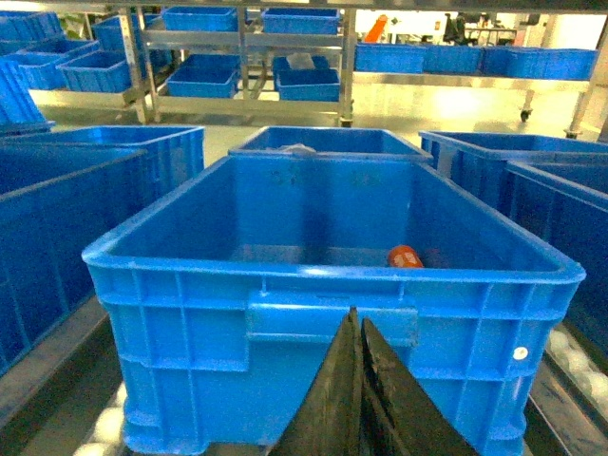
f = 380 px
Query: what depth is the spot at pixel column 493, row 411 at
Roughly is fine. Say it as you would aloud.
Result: Twenty-six centimetres
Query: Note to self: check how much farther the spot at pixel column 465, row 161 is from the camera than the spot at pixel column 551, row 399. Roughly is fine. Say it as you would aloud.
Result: Forty-two centimetres
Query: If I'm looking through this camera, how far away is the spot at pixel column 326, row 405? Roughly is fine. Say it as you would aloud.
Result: Seven centimetres
